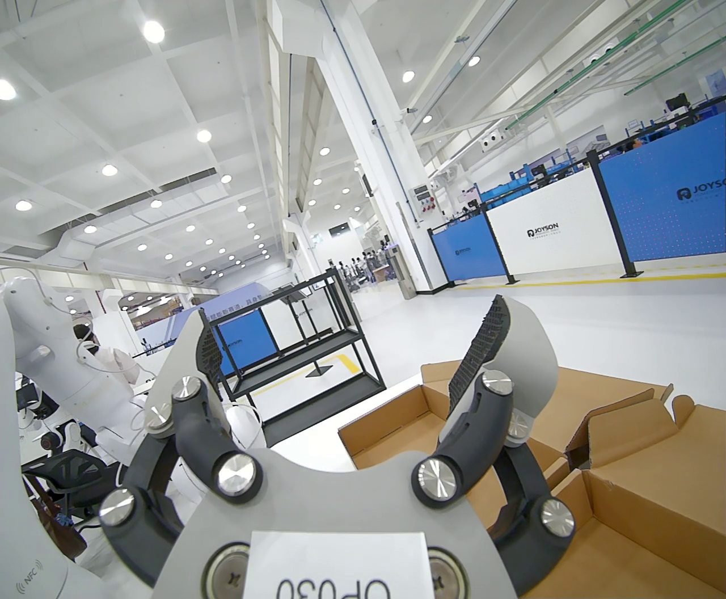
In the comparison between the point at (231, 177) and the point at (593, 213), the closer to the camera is the point at (593, 213).
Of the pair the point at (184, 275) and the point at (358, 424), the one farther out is the point at (184, 275).
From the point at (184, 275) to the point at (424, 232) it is 5.09 m.
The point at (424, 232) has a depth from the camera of 4.37 m.
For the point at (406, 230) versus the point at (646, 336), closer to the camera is the point at (646, 336).
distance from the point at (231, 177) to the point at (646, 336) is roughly 5.90 m
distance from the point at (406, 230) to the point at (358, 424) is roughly 3.99 m
